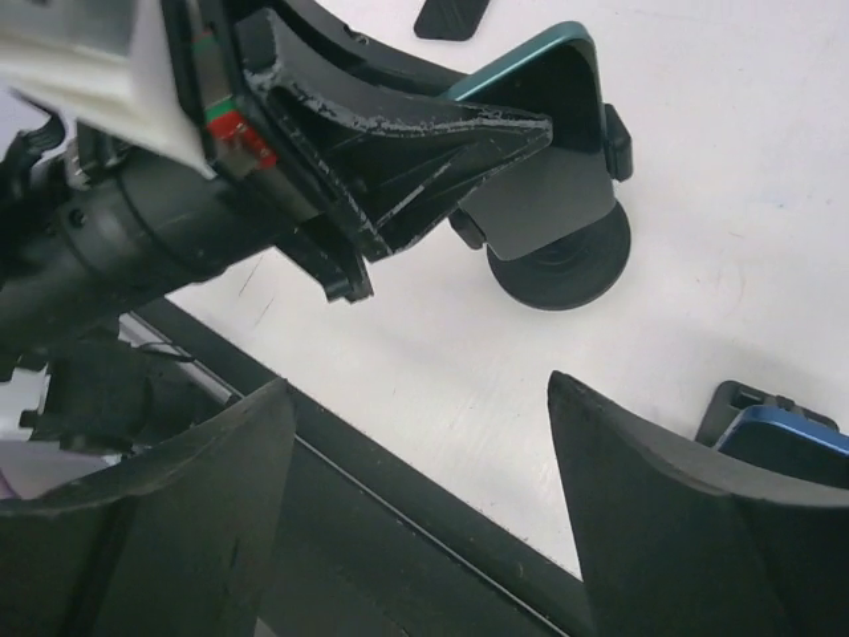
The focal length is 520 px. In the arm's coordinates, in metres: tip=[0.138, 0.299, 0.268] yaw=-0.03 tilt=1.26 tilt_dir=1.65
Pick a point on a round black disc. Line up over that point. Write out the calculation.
Round black disc: pixel (557, 259)
Going straight down, the gripper lands at: (548, 466)
Offset right in the image ~ 0.023 m
Offset up in the image ~ 0.154 m
Image right, in the arm's axes = (cos(yaw), sin(yaw)) = (cos(-0.03), sin(-0.03)) = (1.000, -0.030)
Image up, in the arm's axes = (-sin(yaw), cos(yaw)) = (0.030, 1.000)
Move = offset right * image right + offset up * image up = 0.023 * (1.000, -0.030) + 0.154 * (0.030, 1.000) = (0.028, 0.153) m
New position = tip + move = (0.138, 0.299) + (0.028, 0.153) = (0.166, 0.452) m
Distance to move = sqrt(0.028**2 + 0.153**2) = 0.156 m
Lined up to begin with (within 0.02 m)? 0.156 >= 0.02, so no
